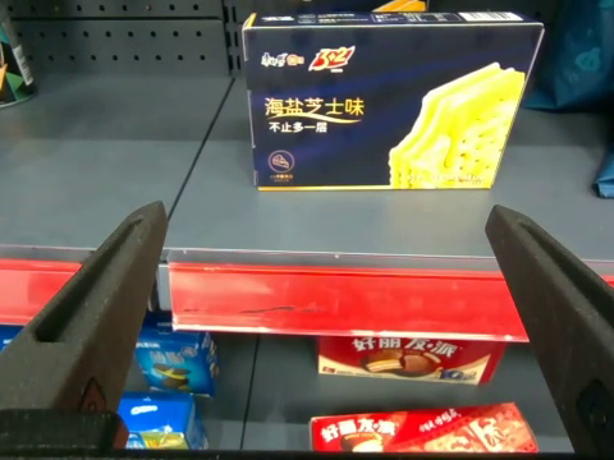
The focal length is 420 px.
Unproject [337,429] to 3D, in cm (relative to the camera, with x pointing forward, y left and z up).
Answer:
(47.7, -3.4, -22.8)

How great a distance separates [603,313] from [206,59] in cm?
47.0

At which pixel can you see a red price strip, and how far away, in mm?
(340, 300), 248 mm

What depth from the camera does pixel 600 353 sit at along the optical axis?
7.8cm

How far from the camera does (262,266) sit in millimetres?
245

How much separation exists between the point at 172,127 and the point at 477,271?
0.27 m

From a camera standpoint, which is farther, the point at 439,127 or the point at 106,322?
the point at 439,127

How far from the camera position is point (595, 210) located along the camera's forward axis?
0.28 metres

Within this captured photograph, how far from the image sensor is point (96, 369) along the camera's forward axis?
0.08 m

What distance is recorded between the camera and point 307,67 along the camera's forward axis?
0.25m

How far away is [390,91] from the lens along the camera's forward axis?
26.3 cm

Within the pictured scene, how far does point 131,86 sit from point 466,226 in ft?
1.21

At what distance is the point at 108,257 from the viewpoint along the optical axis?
9.5cm

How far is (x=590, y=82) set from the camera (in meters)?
0.37

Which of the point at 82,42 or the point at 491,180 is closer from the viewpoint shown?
the point at 491,180

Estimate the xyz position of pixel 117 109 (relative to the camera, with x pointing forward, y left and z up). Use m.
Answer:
(0.393, 0.181, 0.115)

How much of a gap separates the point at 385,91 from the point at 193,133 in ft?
0.56

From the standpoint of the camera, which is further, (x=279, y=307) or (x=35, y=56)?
(x=35, y=56)
